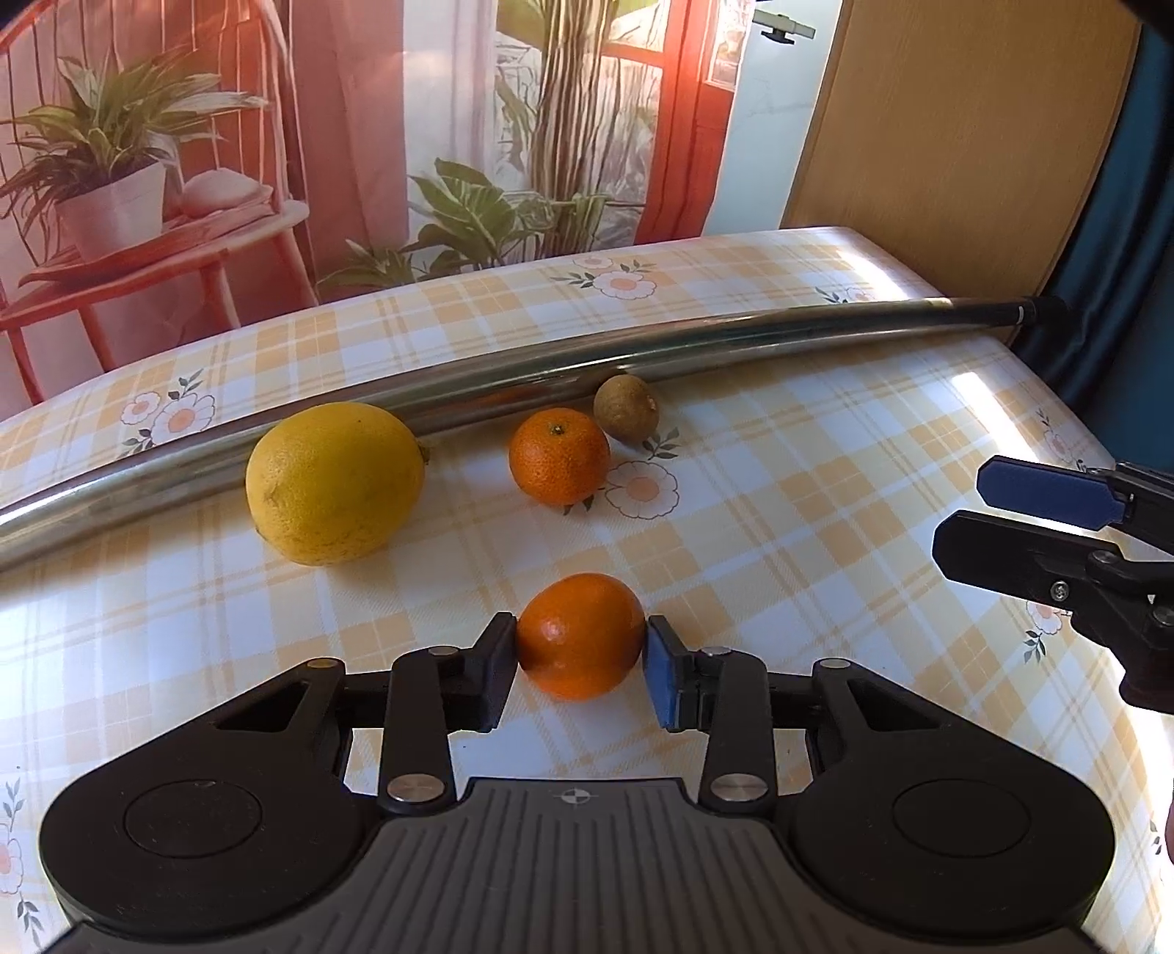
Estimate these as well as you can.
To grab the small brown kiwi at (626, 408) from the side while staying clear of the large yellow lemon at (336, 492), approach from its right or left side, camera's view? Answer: right
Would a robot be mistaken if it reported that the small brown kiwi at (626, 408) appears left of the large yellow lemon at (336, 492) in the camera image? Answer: yes
